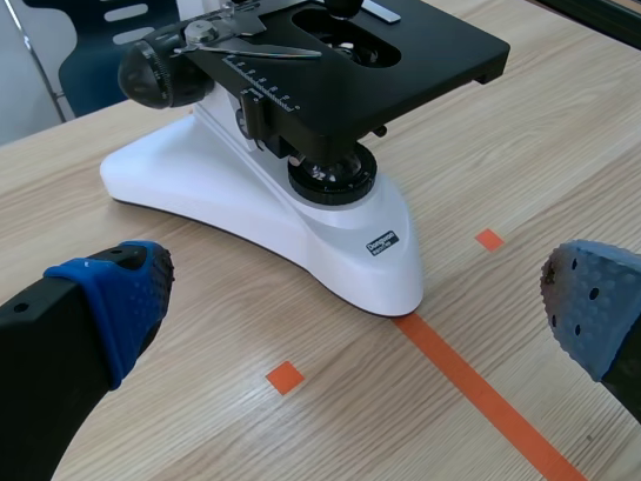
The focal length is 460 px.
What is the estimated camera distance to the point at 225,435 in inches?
11.40

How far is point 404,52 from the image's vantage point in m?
0.25

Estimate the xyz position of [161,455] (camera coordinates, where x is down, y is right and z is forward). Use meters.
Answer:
(0.135, -0.100, 0.281)

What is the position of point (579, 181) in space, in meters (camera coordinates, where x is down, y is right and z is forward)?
(-0.057, 0.252, 0.453)

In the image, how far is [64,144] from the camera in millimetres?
475

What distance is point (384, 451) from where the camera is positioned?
28.6 centimetres

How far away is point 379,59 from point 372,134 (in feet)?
0.74

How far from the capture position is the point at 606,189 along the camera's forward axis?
446 mm

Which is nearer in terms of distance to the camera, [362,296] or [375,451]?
[375,451]

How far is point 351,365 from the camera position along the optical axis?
1.060ft

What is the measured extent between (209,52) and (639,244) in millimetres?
385

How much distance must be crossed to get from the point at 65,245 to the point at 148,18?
3.327 ft

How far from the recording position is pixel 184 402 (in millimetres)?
303

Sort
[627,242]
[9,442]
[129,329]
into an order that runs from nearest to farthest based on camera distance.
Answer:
[9,442] < [129,329] < [627,242]

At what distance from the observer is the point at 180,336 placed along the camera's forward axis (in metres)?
0.34

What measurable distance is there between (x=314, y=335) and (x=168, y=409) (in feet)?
0.37

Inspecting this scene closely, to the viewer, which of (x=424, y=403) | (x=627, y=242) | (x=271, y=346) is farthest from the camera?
(x=627, y=242)

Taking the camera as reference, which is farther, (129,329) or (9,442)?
(129,329)

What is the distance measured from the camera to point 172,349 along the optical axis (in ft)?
1.08

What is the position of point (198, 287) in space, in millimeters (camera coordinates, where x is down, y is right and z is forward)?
(37, -97, 364)

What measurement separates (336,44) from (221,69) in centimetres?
7.4

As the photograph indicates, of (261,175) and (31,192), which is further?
(31,192)

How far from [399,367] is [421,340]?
0.03 m
